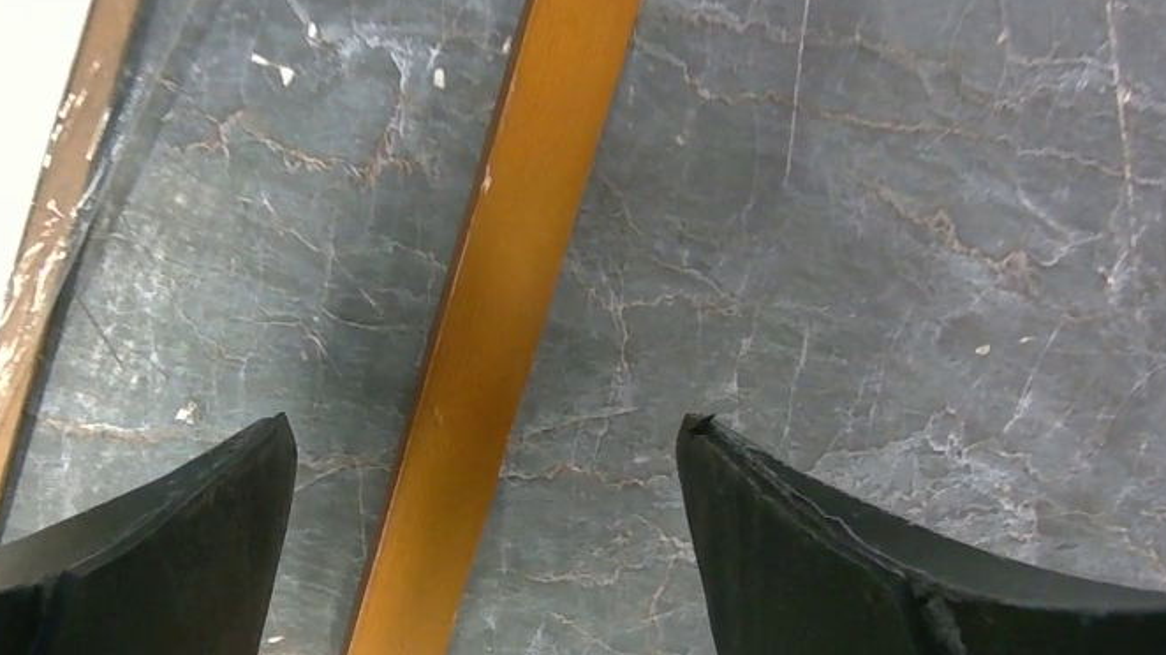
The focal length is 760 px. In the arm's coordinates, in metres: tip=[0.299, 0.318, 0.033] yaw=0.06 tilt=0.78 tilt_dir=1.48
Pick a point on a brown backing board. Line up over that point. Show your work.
Brown backing board: at (432, 520)
Spot straight below the gripper: (471, 410)
Offset right in the picture ~ -0.009 m
Offset up in the picture ~ -0.026 m
Picture right, in the arm's axes = (cos(yaw), sin(yaw)) = (cos(0.06), sin(0.06)) = (0.998, 0.060)
Picture up, in the arm's axes = (-sin(yaw), cos(yaw)) = (-0.060, 0.998)
Move = offset right * picture right + offset up * picture up = -0.009 * (0.998, 0.060) + (-0.026) * (-0.060, 0.998) = (-0.007, -0.026) m
New position = tip + move = (0.299, 0.318) + (-0.007, -0.026) = (0.292, 0.292) m
Length of the move = sqrt((-0.007)**2 + (-0.026)**2) = 0.027 m
Lined up already (within 0.02 m)? 0.027 >= 0.02, so no
